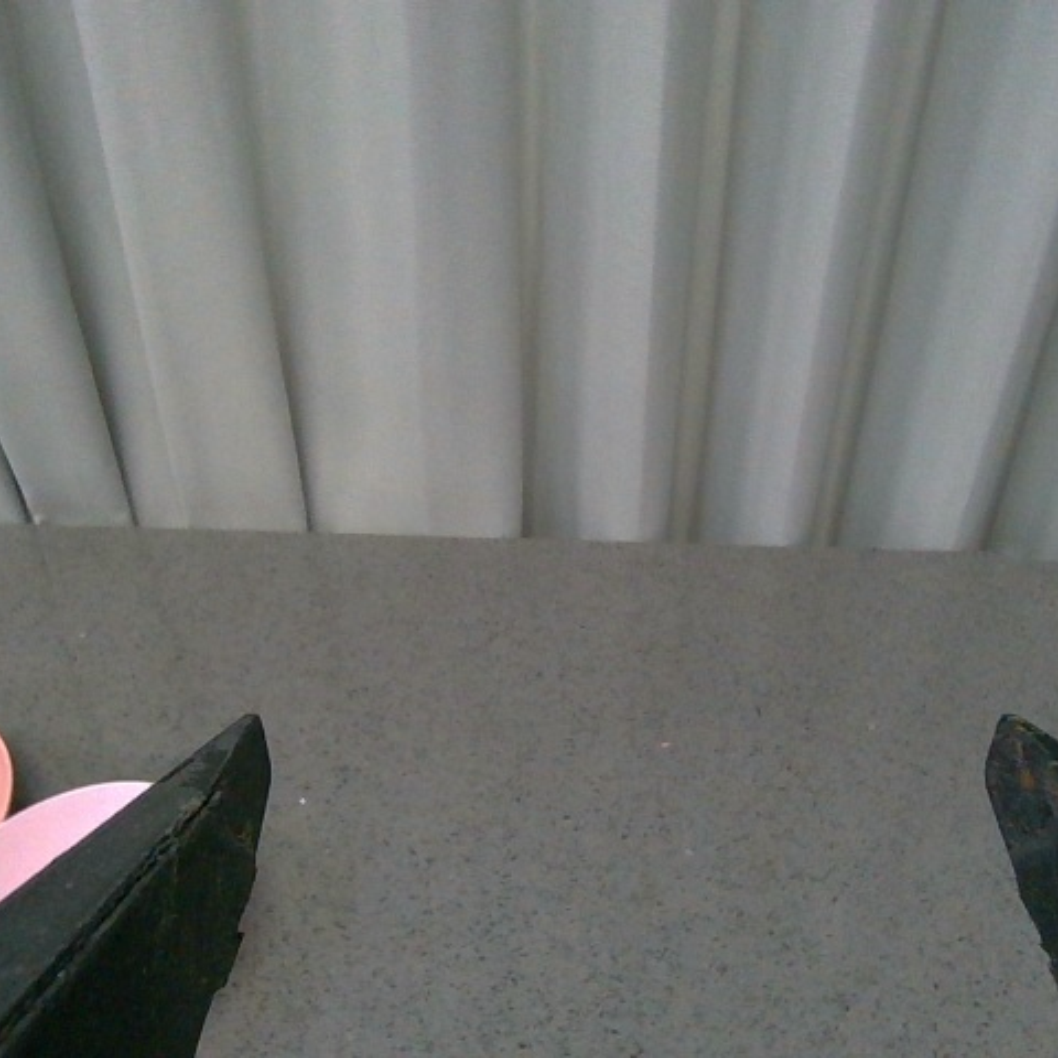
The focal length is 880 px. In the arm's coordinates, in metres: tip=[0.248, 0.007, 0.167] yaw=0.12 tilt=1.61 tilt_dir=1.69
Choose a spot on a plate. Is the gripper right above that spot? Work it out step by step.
Plate: pixel (31, 838)
Spot straight below the gripper: below the picture
Gap right in the picture ~ -0.235 m
Gap up in the picture ~ 0.199 m
Picture right, in the arm's axes = (cos(yaw), sin(yaw)) = (cos(0.12), sin(0.12)) = (0.993, 0.120)
Picture up, in the arm's axes = (-sin(yaw), cos(yaw)) = (-0.120, 0.993)
Move = gap right * picture right + gap up * picture up = -0.235 * (0.993, 0.120) + 0.199 * (-0.120, 0.993) = (-0.257, 0.169) m
Target = tip + move = (0.248, 0.007) + (-0.257, 0.169) = (-0.009, 0.176) m
Distance to move = sqrt((-0.257)**2 + 0.169**2) = 0.308 m
Lined up (within 0.02 m)? 0.308 >= 0.02, so no
